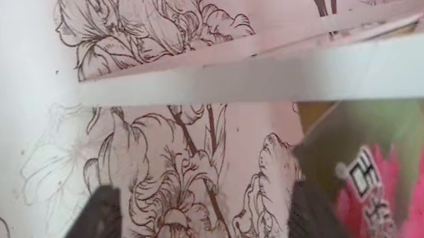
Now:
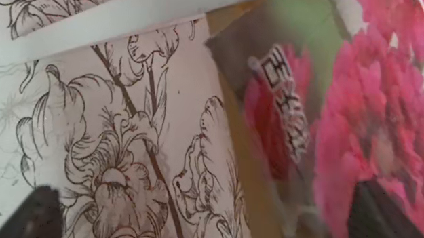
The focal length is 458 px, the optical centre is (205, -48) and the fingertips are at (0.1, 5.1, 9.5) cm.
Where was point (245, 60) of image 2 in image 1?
[333, 167]
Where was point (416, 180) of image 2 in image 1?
out of view
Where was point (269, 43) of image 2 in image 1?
[357, 144]
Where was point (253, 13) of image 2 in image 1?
[341, 111]
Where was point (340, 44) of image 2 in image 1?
out of view
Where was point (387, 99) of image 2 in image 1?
out of view
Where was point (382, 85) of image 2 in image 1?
out of view
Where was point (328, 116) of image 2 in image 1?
[415, 216]
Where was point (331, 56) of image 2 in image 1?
[418, 149]
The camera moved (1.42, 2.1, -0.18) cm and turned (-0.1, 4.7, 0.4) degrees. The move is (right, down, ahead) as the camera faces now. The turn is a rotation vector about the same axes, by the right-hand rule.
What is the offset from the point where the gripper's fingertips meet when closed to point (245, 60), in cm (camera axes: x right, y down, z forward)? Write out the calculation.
In image 1: (333, 167)
Lens distortion: small
With the camera's turn undone = (333, 167) rotated by (0.1, -4.7, -0.4) degrees = (295, 161)
Shift in y = 161 - 60 = 101 px
Pixels from centre = 161 - (-48) = 209 px
Depth = (focal length * move down - pixels from centre * move ahead) / shift = (458 * 2.1 - 209 * (-0.18)) / 101 = (961.8 - (-37.62)) / 101 = 999.42 / 101 = 9.9 cm
Right of the camera = (x - centre x) * depth / focal length = (245 - 205) * 9.9 / 458 = 0.9 cm
Down from the camera = (y - centre y) * depth / focal length = (60 - (-48)) * 9.9 / 458 = 2.3 cm
Offset = (right, down, depth) - fingertips = (0.9, 2.3, 9.9) - (0.1, 5.1, 9.5) = (0.8, -2.8, 0.4) cm
Would closing now pinch that exact spot? no
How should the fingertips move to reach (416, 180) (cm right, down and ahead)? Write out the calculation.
In image 1: out of view, so can't triangulate
Estimated depth ≈ 14.6 cm
Right of the camera ≈ 6.7 cm
Down from the camera ≈ 6.8 cm
Offset = (right, down, depth) - fingertips = (6.7, 6.8, 14.6) - (0.1, 5.1, 9.5) = (6.6, 1.7, 5.1) cm
Would closing now pinch that exact spot? no
